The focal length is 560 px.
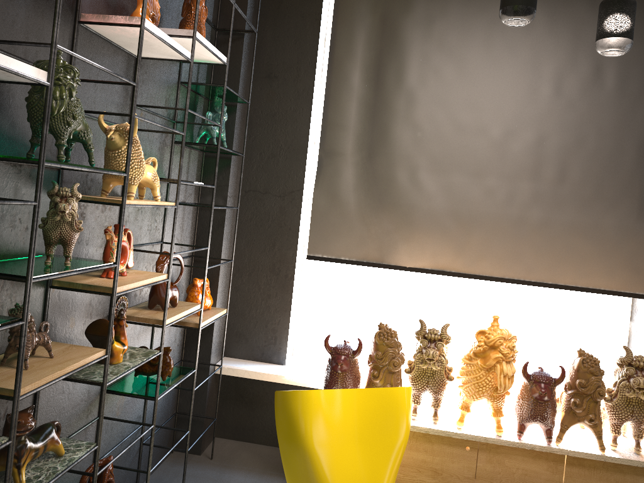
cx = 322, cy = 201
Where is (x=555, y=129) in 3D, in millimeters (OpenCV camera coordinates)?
(1514, -466, 3605)

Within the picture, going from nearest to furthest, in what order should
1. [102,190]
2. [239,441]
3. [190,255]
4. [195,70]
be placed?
1. [102,190]
2. [195,70]
3. [190,255]
4. [239,441]

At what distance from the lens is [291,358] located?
4010 millimetres

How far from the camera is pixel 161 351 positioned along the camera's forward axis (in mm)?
2546

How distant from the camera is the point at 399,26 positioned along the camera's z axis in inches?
147

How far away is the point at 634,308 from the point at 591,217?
74cm

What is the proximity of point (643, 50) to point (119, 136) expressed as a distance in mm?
3230

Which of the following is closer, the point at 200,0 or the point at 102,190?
the point at 102,190

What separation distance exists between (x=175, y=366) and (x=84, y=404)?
2.11ft

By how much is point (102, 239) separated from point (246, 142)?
1.60 meters

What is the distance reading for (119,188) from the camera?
2562 millimetres

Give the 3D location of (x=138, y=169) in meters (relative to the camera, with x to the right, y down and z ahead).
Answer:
(-0.74, -0.13, 2.23)

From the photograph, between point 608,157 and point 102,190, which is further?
point 608,157

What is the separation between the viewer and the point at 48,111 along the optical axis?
158 cm

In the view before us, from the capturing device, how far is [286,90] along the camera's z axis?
12.6 ft

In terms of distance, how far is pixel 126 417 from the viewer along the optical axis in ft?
9.43

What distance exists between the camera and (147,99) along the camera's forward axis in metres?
2.74

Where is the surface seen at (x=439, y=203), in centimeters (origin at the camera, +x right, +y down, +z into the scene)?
(78, 1, 368)

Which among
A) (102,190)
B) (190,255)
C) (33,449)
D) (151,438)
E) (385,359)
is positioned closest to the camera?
(33,449)

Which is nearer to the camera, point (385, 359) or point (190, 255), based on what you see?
point (385, 359)

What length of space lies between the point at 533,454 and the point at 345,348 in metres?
1.15

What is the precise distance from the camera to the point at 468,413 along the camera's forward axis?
308 cm

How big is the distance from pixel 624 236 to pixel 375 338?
5.80ft
